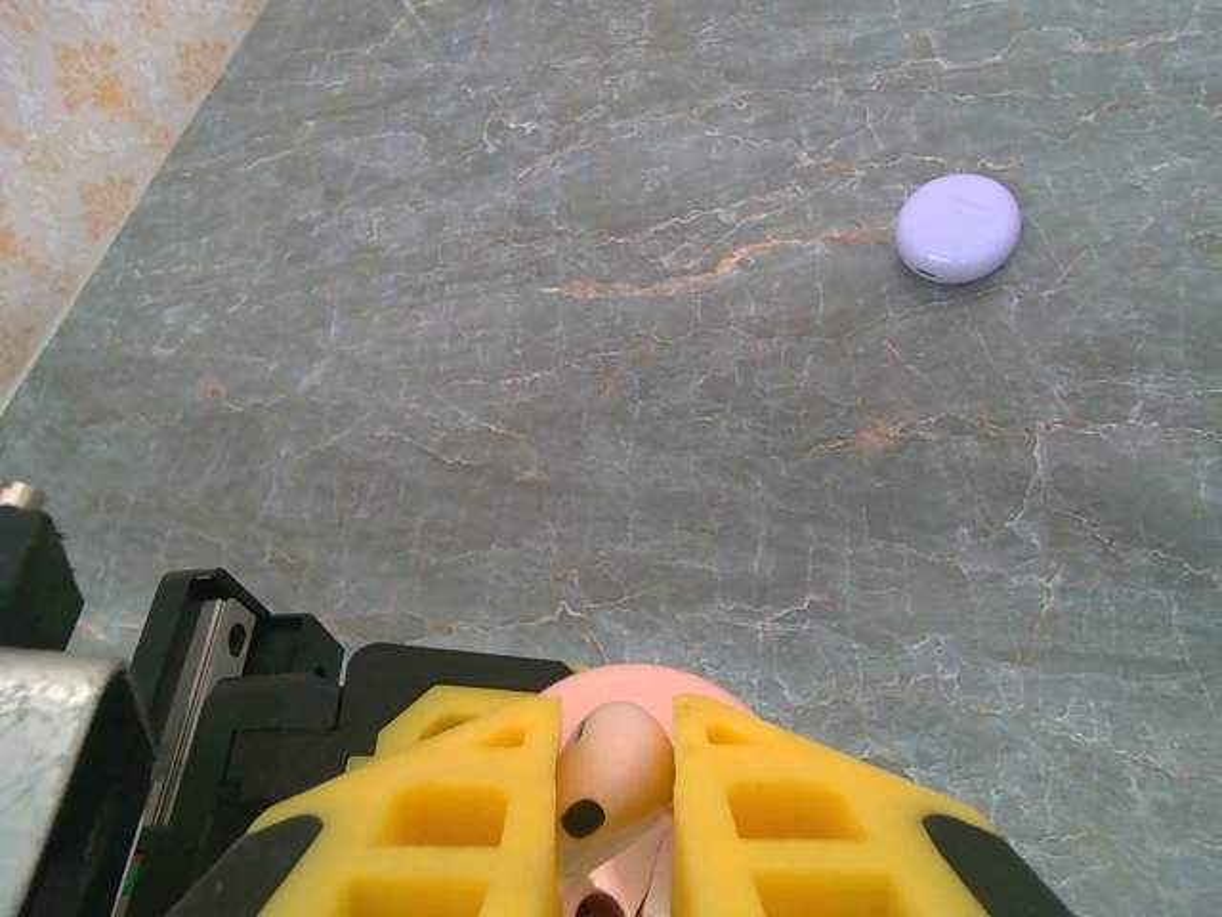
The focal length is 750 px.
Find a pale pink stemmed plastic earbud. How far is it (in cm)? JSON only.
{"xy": [615, 755], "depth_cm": 8.1}
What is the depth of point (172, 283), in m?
0.50
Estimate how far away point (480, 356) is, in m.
0.39
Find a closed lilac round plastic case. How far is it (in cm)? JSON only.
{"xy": [955, 228], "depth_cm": 31.2}
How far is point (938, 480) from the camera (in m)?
0.30
